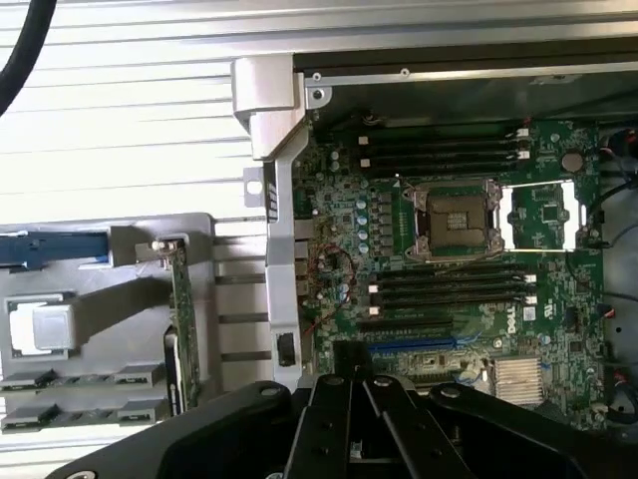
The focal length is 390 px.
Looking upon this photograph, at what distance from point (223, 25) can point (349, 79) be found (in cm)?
23.1

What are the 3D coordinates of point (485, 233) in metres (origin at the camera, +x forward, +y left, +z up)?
(0.377, -0.161, 0.010)

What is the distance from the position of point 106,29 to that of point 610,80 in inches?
17.01

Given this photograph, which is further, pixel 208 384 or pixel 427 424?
pixel 208 384

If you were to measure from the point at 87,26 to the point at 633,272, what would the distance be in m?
0.60

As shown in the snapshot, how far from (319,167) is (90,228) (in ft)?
0.75

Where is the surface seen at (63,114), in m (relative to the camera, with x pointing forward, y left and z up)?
(0.386, 0.254, 0.129)

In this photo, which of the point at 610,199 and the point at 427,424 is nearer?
the point at 427,424

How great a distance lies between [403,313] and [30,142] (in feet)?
1.33

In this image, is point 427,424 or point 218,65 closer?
point 427,424

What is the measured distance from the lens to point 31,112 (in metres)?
0.39

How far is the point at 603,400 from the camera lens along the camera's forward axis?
1.277 feet

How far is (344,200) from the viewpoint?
14.80 inches

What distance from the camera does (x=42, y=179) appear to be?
38.8 cm

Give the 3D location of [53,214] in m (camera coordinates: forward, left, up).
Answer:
(0.388, 0.265, 0.030)

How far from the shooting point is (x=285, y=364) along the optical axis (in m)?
0.23

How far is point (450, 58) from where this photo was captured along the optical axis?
8.71 inches

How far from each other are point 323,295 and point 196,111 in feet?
0.72

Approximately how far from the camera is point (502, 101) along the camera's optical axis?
0.966 feet

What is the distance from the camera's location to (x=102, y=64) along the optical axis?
0.39 meters

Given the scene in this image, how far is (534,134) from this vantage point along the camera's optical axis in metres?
0.38
